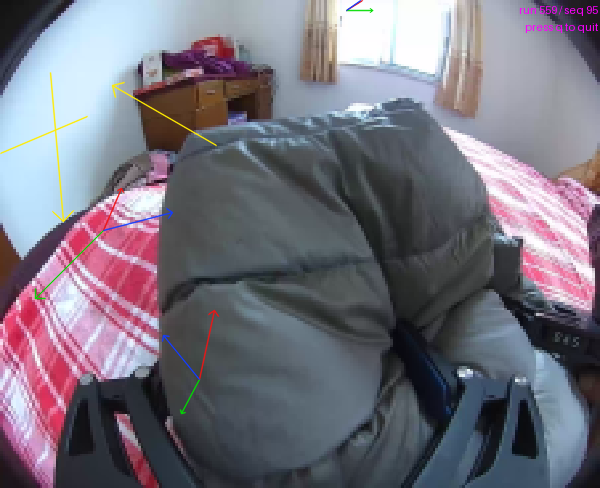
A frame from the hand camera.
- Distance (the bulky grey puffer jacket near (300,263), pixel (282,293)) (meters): 0.013
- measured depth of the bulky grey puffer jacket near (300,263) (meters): 0.081
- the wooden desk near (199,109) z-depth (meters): 1.012
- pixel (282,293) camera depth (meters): 0.074
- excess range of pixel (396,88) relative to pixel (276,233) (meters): 1.388
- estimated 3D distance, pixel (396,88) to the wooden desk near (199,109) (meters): 1.586
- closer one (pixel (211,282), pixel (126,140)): pixel (211,282)
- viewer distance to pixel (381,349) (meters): 0.085
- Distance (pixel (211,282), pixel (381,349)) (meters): 0.070
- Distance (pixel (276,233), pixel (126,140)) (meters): 1.696
